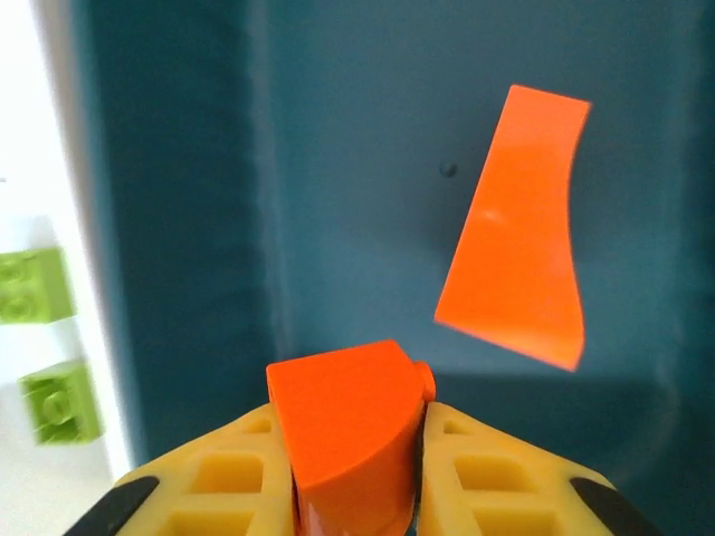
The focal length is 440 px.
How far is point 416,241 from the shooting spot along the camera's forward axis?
0.15 metres

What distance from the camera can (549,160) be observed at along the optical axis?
0.10 meters

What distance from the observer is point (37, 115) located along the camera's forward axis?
192 millimetres

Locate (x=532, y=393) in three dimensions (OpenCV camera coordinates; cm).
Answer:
(5.8, 4.4, 14.7)

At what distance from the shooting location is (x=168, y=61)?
125mm

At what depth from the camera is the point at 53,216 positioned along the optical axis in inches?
7.90

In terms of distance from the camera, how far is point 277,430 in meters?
0.08

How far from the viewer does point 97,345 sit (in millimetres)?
118

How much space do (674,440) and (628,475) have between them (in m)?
0.02

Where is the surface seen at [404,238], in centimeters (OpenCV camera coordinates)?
(1.5, -0.9, 15.2)

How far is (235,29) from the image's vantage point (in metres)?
0.15

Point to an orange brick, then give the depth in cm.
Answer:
(341,408), 8.1 cm

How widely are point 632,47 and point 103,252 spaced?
156mm

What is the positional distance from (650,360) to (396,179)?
0.10 metres

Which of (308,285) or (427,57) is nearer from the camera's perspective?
(427,57)

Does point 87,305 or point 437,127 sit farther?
point 437,127

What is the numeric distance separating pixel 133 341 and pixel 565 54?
0.484ft

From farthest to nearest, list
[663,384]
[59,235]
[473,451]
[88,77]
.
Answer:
[59,235], [663,384], [88,77], [473,451]
